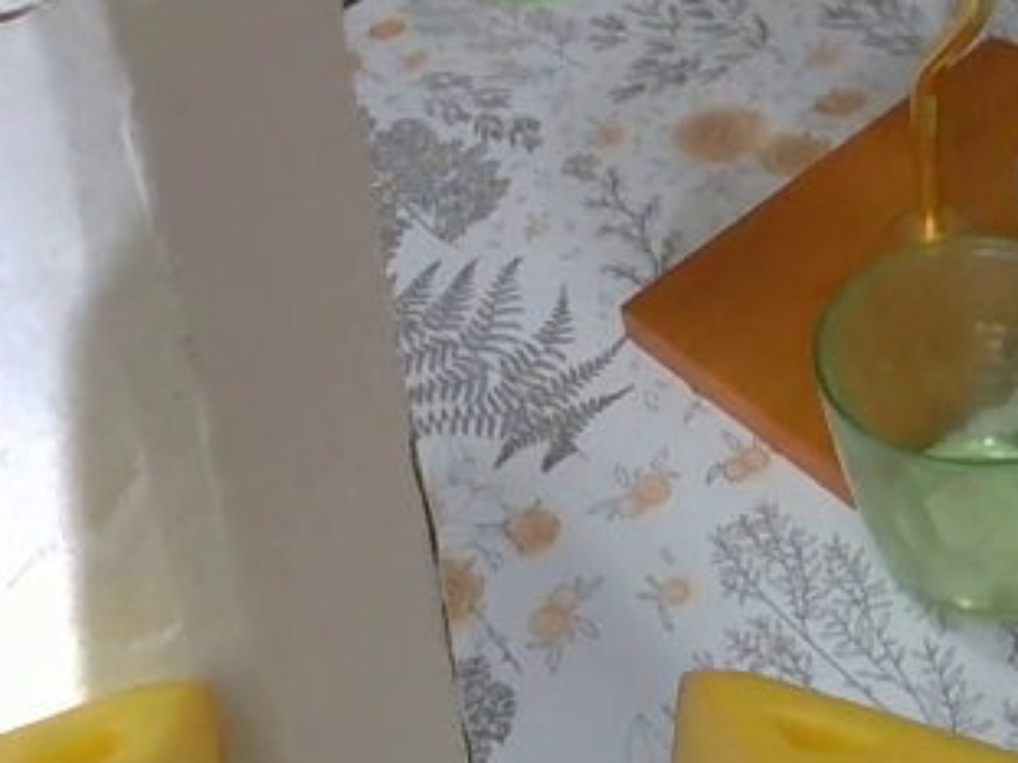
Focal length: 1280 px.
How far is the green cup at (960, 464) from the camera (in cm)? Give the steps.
Real size ≈ 10.7 cm
Edges: (936, 604), (999, 240)
Size in the image = √((999 - 936)² + (604 - 240)²) = 369 px
Depth = focal length · real size / size in the image = 1280 · 10.7 / 369 = 37.1 cm
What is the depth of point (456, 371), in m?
0.523
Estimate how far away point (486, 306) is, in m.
0.546
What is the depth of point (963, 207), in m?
0.481
